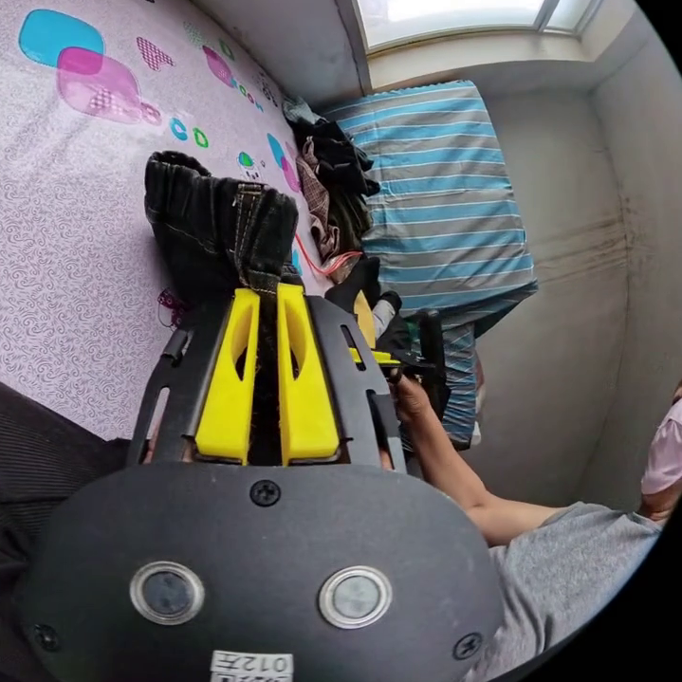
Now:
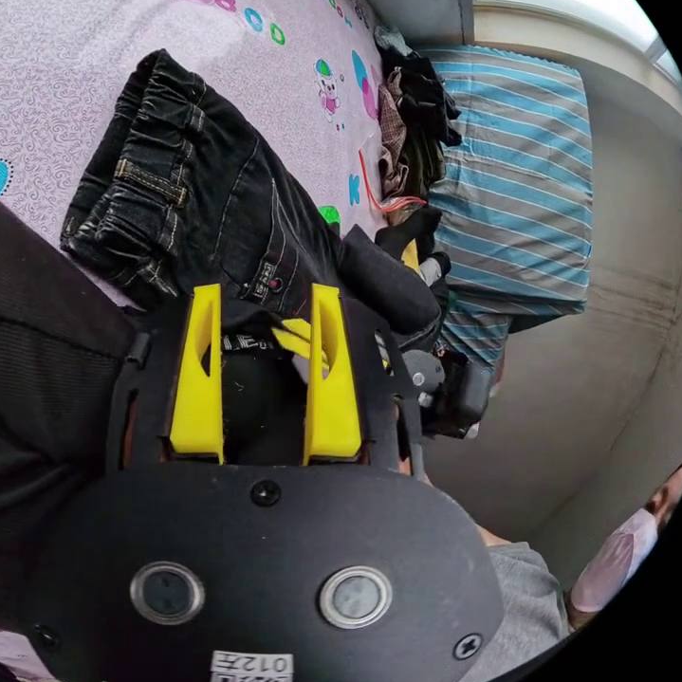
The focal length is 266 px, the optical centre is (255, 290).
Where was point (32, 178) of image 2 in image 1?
[2, 329]
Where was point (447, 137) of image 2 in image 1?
[366, 188]
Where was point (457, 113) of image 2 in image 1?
[370, 163]
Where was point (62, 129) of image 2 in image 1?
[21, 275]
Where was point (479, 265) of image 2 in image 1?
[427, 290]
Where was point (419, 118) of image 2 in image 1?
[338, 179]
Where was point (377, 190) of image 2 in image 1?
[316, 256]
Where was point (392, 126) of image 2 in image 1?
[315, 194]
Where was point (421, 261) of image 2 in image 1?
[373, 306]
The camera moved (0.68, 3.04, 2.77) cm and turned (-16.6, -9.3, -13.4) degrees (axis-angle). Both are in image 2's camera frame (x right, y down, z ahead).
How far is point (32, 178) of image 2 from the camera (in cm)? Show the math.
Match in image 1: (2, 329)
Lens distortion: too large to triangulate
Estimated depth ~ 18.2 cm
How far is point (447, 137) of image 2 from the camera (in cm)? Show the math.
Match in image 1: (366, 188)
Lens distortion: too large to triangulate
Estimated depth ~ 78.4 cm
